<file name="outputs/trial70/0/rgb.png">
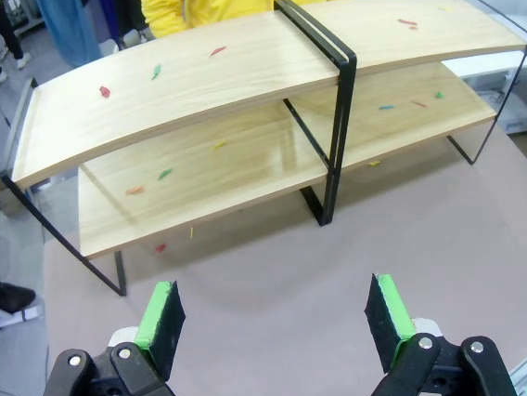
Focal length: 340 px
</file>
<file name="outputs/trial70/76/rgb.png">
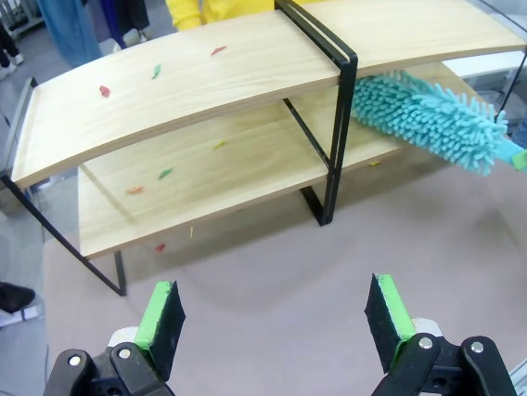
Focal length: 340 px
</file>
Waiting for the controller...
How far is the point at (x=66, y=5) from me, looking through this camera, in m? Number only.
1.93
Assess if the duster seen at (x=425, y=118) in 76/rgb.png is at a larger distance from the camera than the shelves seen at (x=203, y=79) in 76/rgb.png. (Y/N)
Y
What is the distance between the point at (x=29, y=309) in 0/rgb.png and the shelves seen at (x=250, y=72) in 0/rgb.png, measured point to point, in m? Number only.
1.82
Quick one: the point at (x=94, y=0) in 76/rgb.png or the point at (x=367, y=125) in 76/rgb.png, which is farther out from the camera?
point at (x=94, y=0) in 76/rgb.png
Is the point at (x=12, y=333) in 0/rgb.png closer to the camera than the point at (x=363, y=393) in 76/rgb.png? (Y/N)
N
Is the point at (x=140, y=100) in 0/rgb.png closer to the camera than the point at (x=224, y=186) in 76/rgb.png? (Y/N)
Y
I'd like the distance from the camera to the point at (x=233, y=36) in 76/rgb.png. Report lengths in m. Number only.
0.42
